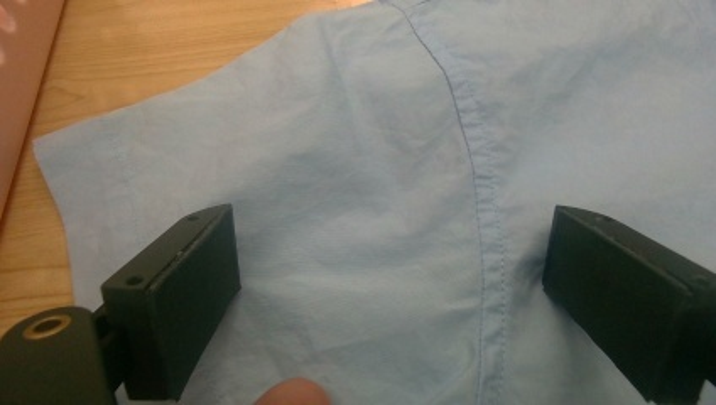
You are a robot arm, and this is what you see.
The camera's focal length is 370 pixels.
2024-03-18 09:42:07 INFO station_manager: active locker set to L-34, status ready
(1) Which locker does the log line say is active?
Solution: The active locker is L-34.
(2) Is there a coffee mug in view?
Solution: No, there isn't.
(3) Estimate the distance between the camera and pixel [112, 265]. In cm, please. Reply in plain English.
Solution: Maybe 10.2 centimetres.
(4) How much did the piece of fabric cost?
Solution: I can't tell its price from the photo.
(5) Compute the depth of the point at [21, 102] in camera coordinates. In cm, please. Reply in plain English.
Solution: It's about 11.9 centimetres away.
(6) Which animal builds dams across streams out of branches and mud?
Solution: The beaver.
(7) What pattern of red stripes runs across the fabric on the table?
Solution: The fabric has no red stripes; it is plain light blue.
